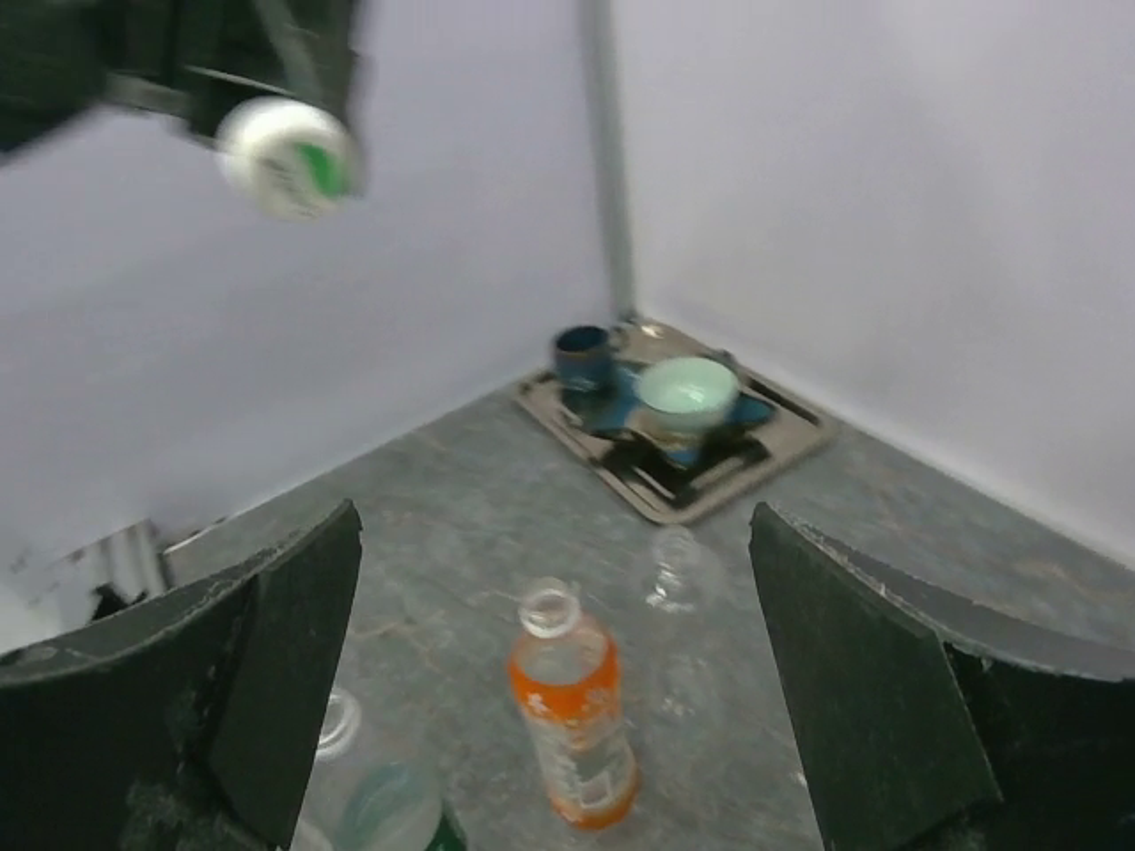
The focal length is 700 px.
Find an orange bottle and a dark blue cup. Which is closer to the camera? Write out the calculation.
Orange bottle: at (564, 660), depth ≈ 37.5 cm
Dark blue cup: at (580, 350), depth ≈ 91.8 cm
Depths: 37.5 < 91.8
Closer to the camera: orange bottle
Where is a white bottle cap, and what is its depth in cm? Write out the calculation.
Pixel: (286, 151)
Endpoints: (251, 198), (323, 112)
Apparent size = √((323 − 251)² + (198 − 112)²) = 112 px
Physical size ≈ 3.2 cm
Depth = focal length × physical size / apparent size = 700 × 3.2 / 112 = 20.0 cm
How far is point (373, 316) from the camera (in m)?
0.88
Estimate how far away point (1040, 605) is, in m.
0.57
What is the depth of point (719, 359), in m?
0.84
